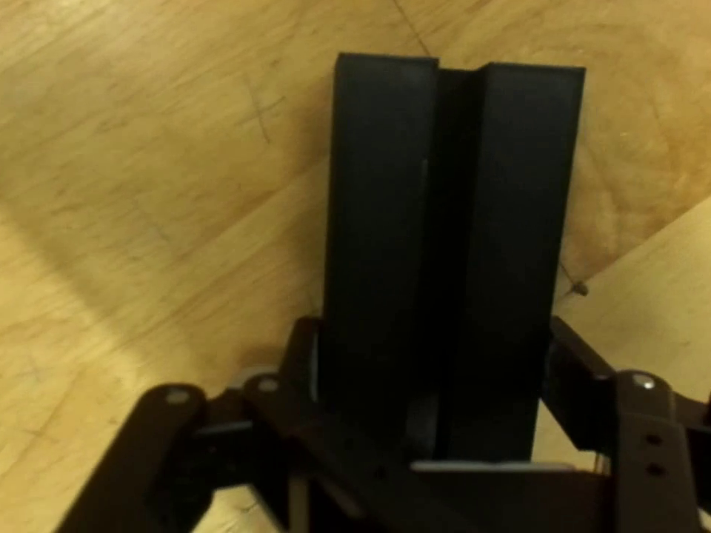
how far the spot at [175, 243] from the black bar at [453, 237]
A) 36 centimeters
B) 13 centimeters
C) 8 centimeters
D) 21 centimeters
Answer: C) 8 centimeters
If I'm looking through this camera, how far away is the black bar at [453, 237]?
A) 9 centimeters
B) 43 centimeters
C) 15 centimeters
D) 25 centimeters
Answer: C) 15 centimeters
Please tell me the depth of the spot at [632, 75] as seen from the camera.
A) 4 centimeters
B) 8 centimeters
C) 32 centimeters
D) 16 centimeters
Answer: D) 16 centimeters
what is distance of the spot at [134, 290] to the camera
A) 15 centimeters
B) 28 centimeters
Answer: A) 15 centimeters
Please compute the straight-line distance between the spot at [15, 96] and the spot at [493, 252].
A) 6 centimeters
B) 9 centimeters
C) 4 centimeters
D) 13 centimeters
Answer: D) 13 centimeters
